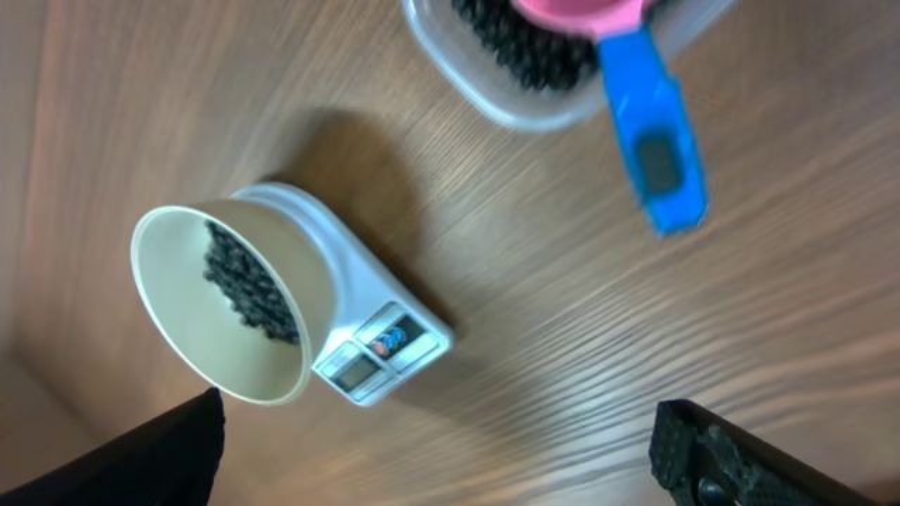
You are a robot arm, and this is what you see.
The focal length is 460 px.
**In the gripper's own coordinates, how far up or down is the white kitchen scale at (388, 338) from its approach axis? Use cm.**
15.8 cm down

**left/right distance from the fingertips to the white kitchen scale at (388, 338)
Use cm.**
5.0 cm left

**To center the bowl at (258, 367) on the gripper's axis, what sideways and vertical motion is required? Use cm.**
16.3 cm left, 18.2 cm down

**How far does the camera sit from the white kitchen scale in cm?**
About 39.0 cm

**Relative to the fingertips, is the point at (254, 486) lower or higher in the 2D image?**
Lower

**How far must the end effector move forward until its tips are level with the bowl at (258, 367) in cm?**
About 24.2 cm

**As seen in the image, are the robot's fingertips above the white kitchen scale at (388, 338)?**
No

